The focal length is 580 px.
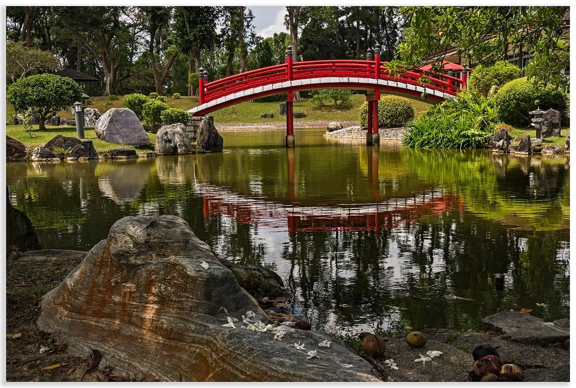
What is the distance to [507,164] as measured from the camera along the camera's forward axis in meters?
15.2

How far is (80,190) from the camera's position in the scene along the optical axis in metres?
12.1

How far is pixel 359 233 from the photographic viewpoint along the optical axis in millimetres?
7871

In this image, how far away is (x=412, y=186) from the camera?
38.5 ft

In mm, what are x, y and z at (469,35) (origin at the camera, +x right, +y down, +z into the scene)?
(1891, -1654, 6020)

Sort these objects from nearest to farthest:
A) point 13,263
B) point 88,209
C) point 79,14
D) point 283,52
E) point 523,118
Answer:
point 13,263, point 88,209, point 523,118, point 79,14, point 283,52

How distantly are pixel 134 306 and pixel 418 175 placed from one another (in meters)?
10.5

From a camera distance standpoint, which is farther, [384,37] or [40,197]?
[384,37]

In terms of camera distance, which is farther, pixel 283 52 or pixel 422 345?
pixel 283 52

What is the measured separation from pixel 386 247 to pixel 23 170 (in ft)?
39.7

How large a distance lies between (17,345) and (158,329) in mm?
1091

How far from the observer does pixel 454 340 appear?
14.0ft

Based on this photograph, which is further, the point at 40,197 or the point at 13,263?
the point at 40,197

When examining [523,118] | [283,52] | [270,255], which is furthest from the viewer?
[283,52]

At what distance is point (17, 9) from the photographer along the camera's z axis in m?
39.8

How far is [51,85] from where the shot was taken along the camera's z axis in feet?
70.7

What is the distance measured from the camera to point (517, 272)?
19.7ft

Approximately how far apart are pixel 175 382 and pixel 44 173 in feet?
43.2

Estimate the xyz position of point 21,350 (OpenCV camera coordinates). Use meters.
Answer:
(-1.78, 1.04, 3.86)

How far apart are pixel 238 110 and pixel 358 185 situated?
1279 inches

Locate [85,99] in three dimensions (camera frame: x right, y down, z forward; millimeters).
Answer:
(-14528, -6811, 41500)

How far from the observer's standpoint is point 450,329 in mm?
4551

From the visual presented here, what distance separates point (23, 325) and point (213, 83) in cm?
1891
